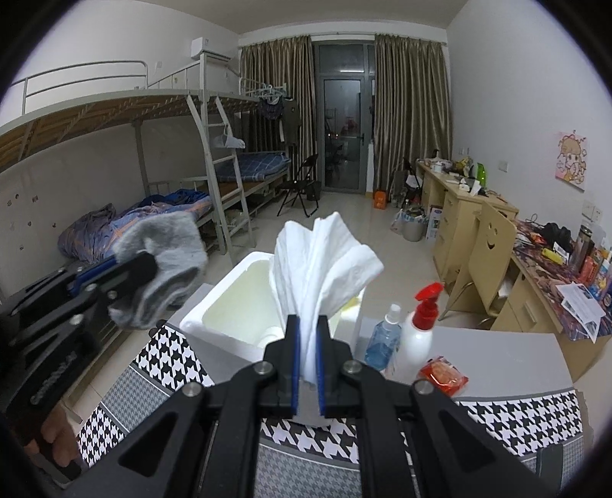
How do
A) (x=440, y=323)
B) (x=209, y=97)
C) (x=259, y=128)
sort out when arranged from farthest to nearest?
1. (x=259, y=128)
2. (x=209, y=97)
3. (x=440, y=323)

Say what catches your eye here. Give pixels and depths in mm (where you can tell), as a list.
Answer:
- white cloth (325, 261): 139 mm
- houndstooth-patterned table mat (516, 418)
- white foam box (230, 307): 291 mm
- blue spray bottle (383, 341): 319 mm
- orange packet (444, 375): 292 mm

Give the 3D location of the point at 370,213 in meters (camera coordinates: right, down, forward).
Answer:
(0.846, -0.635, 3.002)

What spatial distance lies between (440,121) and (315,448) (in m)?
3.834

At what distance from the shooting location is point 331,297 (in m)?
0.129

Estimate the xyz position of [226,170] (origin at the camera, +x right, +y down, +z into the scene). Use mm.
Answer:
(-1101, -1252, 2942)

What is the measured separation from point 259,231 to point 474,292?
2140 mm

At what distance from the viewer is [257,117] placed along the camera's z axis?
130.08 inches

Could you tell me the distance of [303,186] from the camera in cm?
295.2

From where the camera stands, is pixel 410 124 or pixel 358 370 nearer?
pixel 358 370

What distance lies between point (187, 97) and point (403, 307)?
2.201 meters

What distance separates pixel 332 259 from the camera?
0.144m

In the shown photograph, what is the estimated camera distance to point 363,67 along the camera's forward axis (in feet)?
8.607

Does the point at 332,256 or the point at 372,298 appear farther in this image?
the point at 372,298

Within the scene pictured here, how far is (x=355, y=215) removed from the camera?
2928 millimetres

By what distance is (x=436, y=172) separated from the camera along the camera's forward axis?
6.885 ft

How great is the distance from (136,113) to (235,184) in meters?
1.473

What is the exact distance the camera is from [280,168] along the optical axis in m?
3.227
